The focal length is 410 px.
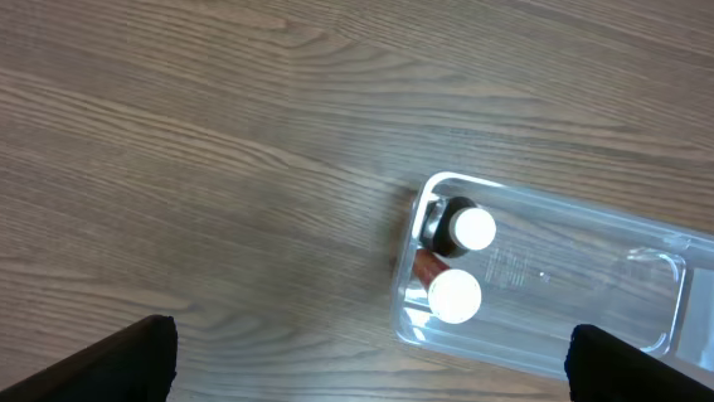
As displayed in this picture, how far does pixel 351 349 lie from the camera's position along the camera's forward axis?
397mm

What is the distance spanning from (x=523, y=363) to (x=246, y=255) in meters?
0.293

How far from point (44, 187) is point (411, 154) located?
345 mm

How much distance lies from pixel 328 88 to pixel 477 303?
24.7cm

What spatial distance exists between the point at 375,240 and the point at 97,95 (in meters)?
0.296

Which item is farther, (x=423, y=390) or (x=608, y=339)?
(x=423, y=390)

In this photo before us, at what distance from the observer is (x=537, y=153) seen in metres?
0.405

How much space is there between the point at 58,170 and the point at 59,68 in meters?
0.096

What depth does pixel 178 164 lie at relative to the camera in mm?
391

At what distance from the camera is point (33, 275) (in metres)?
0.385

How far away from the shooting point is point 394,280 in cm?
39.7

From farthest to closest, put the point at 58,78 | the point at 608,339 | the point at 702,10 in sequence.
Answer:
the point at 702,10 > the point at 58,78 > the point at 608,339

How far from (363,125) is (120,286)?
0.900 feet

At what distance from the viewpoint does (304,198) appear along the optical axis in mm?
396

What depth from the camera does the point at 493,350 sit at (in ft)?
1.319

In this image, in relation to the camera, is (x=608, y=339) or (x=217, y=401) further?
(x=217, y=401)

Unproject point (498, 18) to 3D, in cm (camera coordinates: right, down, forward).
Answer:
(14.3, -18.5, 40.5)

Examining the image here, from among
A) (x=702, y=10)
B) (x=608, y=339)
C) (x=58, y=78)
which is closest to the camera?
(x=608, y=339)

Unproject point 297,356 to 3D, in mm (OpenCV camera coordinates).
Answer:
(-56, 148, 394)

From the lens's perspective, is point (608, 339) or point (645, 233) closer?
point (608, 339)

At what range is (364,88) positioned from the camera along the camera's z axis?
39.9cm

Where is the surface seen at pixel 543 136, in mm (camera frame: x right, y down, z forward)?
(189, -65, 406)

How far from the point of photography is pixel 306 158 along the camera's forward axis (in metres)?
0.396
